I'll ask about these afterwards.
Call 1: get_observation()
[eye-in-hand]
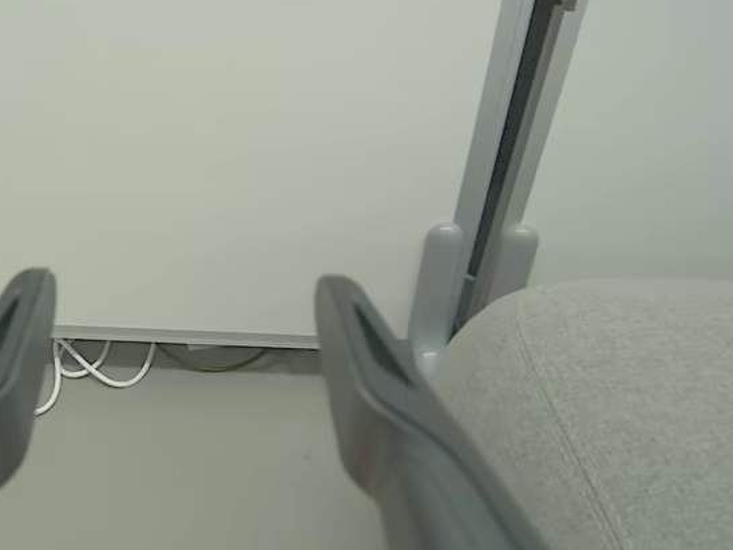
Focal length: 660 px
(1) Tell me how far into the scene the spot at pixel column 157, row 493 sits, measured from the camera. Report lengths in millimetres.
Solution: roughly 683 mm
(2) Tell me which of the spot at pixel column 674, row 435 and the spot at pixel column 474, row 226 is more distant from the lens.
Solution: the spot at pixel column 474, row 226
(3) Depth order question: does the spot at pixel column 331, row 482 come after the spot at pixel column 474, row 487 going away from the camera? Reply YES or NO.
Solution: YES
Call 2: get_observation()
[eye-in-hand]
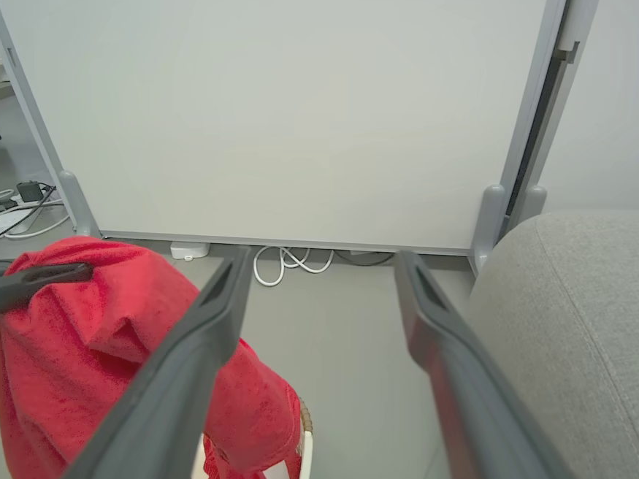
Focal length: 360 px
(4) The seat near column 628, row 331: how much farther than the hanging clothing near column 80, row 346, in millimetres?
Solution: roughly 103 mm
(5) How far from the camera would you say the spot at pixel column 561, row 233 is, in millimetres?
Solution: roughly 393 mm
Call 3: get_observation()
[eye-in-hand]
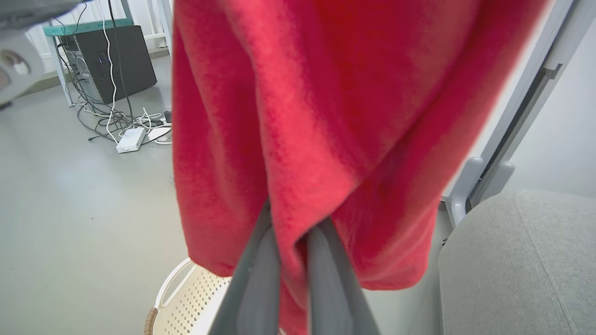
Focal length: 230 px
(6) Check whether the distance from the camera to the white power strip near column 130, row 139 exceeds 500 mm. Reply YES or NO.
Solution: YES
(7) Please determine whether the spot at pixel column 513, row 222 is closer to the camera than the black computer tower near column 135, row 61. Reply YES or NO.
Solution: YES
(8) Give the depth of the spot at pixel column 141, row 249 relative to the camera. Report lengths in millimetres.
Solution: roughly 664 mm
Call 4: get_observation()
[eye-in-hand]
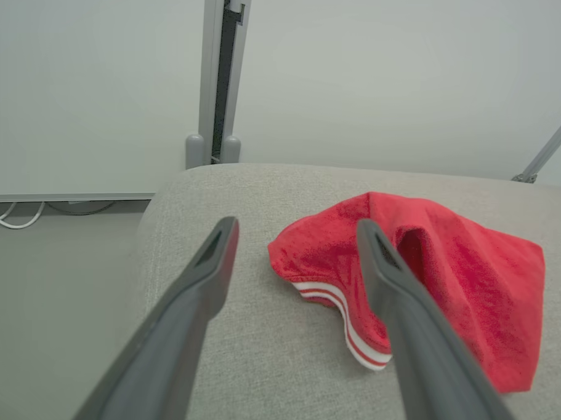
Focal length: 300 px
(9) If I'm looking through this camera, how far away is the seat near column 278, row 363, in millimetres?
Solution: roughly 209 mm
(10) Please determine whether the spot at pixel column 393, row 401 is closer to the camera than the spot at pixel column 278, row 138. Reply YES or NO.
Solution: YES
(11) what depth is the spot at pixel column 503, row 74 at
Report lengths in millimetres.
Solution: roughly 731 mm
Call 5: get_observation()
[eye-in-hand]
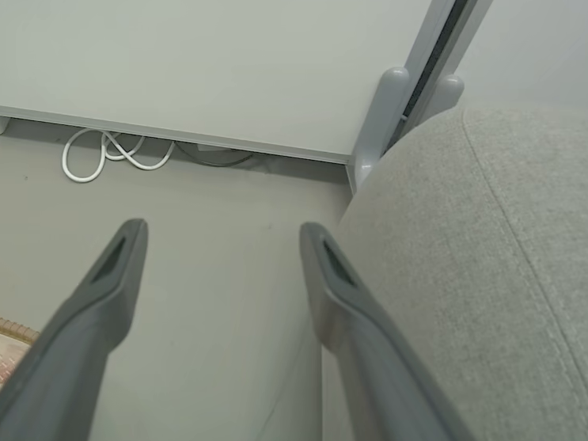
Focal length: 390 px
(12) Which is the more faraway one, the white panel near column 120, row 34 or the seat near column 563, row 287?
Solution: the white panel
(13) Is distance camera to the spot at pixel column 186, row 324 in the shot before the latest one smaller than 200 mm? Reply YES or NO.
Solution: YES
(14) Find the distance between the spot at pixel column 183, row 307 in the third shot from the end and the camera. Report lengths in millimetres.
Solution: roughly 454 mm
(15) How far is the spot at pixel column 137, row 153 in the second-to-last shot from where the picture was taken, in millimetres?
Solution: roughly 668 mm
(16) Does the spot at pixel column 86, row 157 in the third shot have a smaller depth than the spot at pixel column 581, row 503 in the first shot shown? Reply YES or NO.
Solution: NO
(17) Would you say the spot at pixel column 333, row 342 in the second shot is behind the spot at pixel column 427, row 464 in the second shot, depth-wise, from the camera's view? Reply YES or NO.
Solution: YES
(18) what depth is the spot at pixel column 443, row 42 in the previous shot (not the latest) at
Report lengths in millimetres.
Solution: roughly 644 mm
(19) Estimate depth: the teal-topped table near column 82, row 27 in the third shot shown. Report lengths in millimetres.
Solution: roughly 1256 mm
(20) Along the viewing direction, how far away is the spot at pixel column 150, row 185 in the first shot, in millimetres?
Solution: roughly 688 mm
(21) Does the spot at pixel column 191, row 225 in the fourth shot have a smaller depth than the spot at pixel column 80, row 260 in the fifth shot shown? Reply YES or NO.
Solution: YES
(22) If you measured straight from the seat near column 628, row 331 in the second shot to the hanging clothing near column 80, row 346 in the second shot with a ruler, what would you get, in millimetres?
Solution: roughly 368 mm
